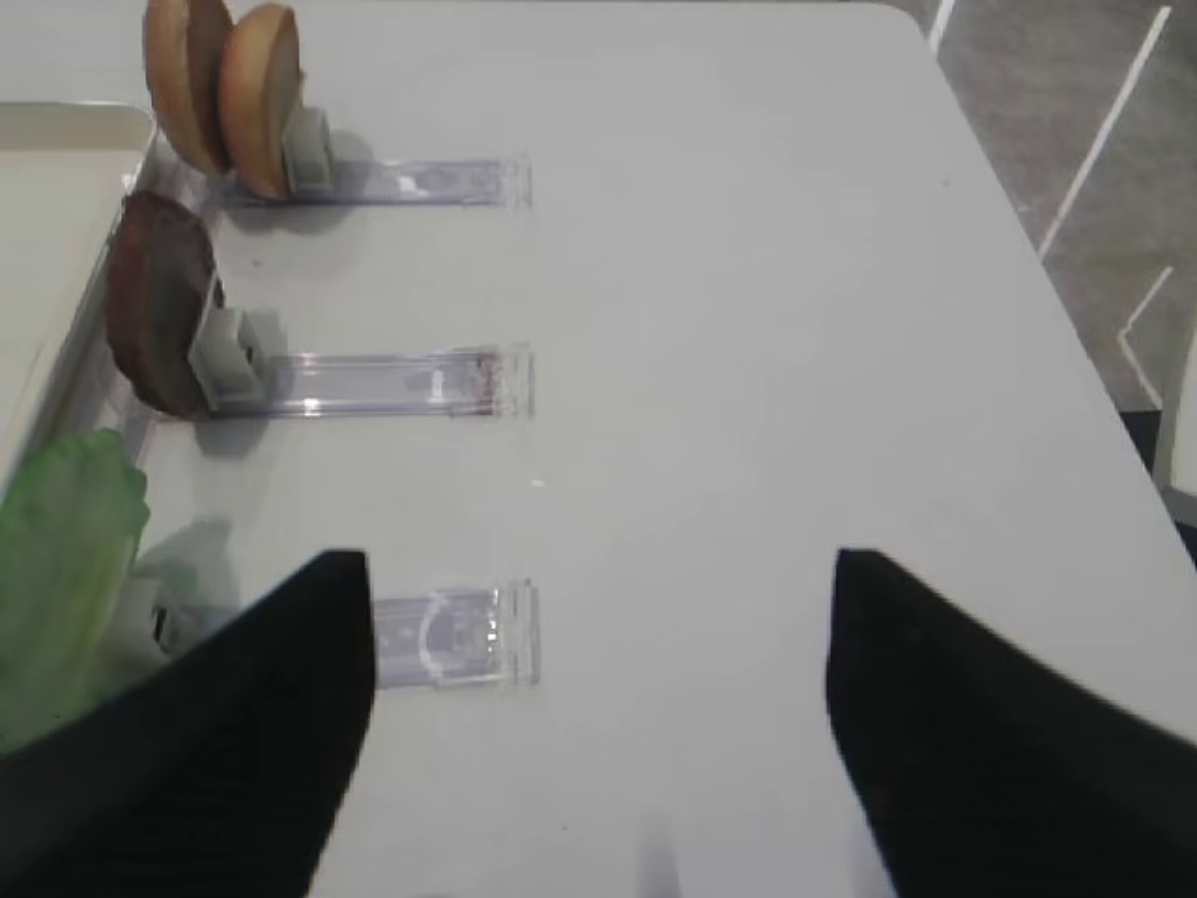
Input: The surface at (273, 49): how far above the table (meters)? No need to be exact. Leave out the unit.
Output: 0.09
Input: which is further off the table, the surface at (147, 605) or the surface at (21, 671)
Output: surface at (21, 671)
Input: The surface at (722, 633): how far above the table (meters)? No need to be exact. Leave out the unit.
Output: 0.00
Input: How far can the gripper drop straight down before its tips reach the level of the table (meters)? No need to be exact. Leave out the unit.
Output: 0.21
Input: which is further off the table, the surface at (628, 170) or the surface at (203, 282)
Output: surface at (203, 282)
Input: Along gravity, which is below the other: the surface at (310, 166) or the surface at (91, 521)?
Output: surface at (310, 166)
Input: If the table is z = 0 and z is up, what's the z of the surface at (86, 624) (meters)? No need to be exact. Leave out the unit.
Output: 0.06
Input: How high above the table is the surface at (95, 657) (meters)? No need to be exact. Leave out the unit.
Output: 0.05
